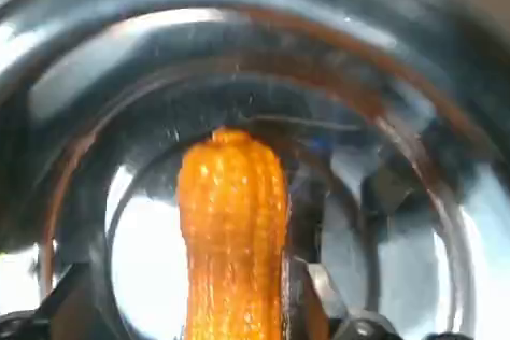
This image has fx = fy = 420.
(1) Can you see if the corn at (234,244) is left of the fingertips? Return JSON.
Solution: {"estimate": false}
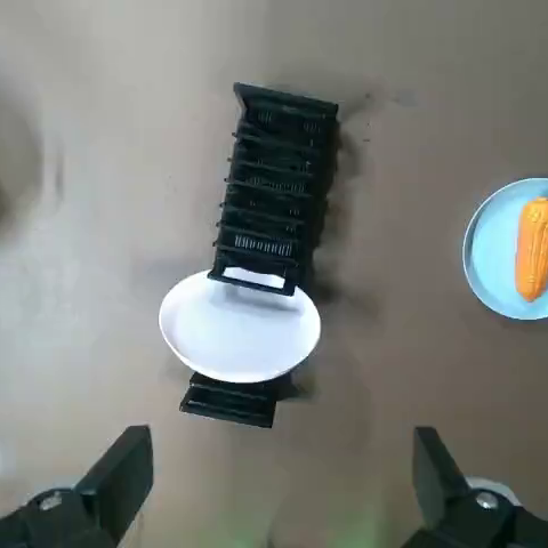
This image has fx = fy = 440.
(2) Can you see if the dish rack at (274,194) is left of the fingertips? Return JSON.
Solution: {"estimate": true}
